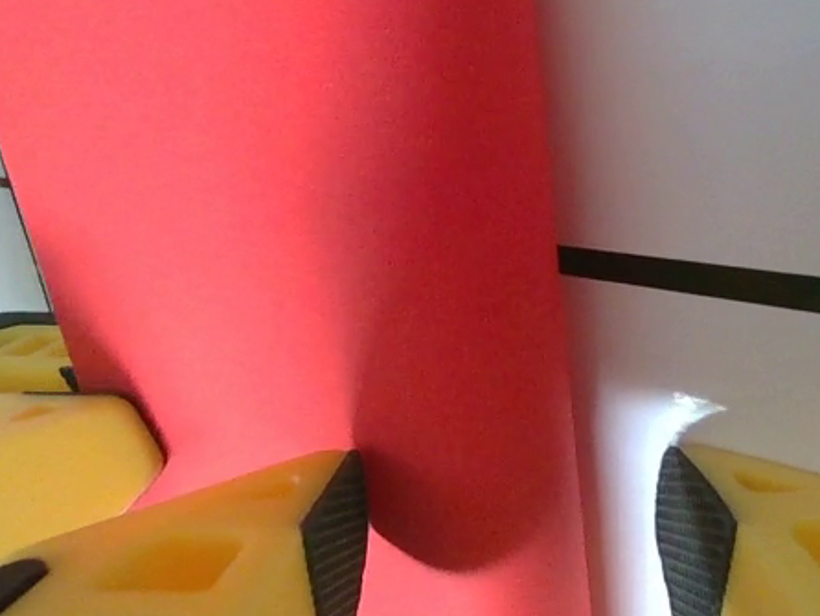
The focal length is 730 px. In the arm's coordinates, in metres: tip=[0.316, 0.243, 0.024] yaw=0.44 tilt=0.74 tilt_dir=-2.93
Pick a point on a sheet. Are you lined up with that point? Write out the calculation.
Sheet: pixel (282, 135)
Spot straight below the gripper: (517, 483)
Error right in the image ≈ -0.028 m
Error up in the image ≈ 0.044 m
Image right, in the arm's axes = (cos(yaw), sin(yaw)) = (cos(0.44), sin(0.44)) = (0.905, 0.426)
Image up, in the arm's axes = (-sin(yaw), cos(yaw)) = (-0.426, 0.905)
Move = error right × image right + error up × image up = -0.028 × (0.905, 0.426) + 0.044 × (-0.426, 0.905) = (-0.044, 0.028) m
New position = tip + move = (0.316, 0.243) + (-0.044, 0.028) = (0.272, 0.271) m
Distance to move = √((-0.044)² + 0.028²) = 0.052 m
Lined up (within 0.02 m)? 0.052 ≥ 0.02, so no
